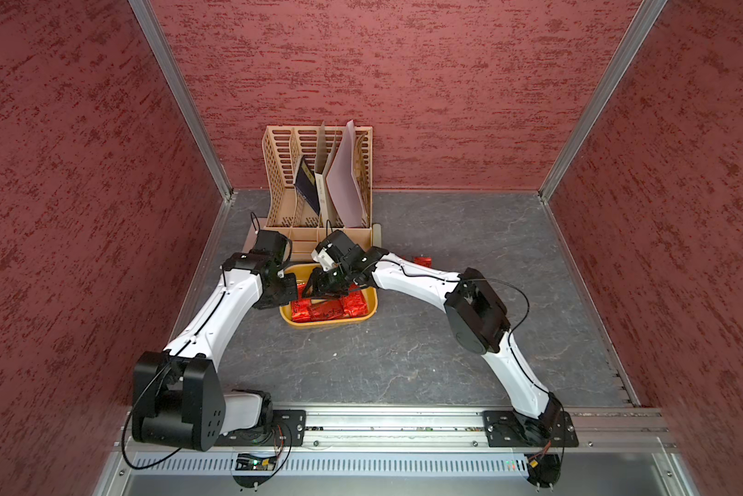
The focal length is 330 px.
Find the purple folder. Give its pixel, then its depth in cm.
(343, 180), 96.5 cm
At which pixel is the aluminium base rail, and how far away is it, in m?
(359, 456), 0.742 m
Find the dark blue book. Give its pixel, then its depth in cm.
(305, 181), 101.5 cm
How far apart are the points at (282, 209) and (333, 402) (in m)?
0.64
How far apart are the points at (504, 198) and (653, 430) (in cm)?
74.5
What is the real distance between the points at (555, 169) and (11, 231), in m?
1.39
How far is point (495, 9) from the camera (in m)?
0.80
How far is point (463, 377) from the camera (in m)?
0.83
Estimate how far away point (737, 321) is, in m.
0.62
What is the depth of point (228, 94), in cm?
97.8
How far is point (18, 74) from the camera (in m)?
0.53
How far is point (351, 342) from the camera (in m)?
0.88
